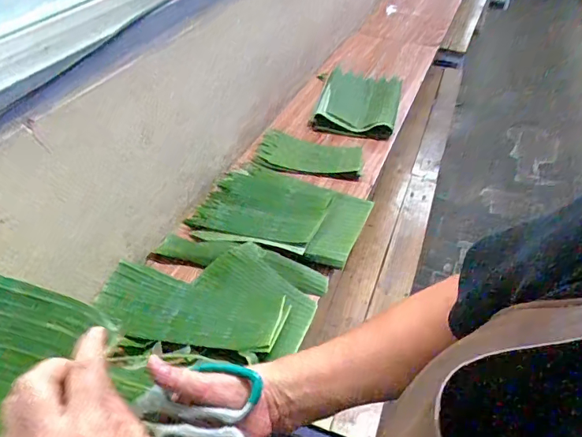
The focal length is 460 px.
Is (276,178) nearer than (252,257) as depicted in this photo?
No

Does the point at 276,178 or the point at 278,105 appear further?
the point at 278,105

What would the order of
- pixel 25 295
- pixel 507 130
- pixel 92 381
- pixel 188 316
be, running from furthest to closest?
pixel 507 130
pixel 188 316
pixel 25 295
pixel 92 381

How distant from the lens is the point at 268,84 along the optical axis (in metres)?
1.178

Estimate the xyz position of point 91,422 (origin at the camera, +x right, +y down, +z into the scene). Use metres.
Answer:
(-0.116, 0.118, 0.269)

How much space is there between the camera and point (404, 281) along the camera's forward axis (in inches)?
48.00

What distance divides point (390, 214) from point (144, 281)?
808 millimetres

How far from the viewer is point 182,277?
0.792 metres

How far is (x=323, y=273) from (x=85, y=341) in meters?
0.529

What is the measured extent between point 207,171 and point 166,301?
1.146 ft

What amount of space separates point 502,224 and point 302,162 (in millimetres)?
1487

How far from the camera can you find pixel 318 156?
3.455 feet

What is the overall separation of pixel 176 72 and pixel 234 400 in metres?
0.974

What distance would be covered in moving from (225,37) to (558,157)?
199.1 centimetres

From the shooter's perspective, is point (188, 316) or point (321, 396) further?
point (188, 316)

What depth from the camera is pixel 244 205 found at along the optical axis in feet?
3.017

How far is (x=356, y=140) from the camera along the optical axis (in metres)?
1.129

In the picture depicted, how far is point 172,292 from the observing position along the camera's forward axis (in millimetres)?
760

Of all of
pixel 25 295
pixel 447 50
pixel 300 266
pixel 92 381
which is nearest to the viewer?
pixel 92 381

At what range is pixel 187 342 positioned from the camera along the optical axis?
693 mm

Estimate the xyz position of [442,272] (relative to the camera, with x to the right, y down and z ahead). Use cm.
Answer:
(59.7, 21.2, 182.8)

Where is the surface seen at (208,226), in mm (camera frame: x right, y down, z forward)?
(-154, 15, 869)

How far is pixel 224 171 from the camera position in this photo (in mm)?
1006
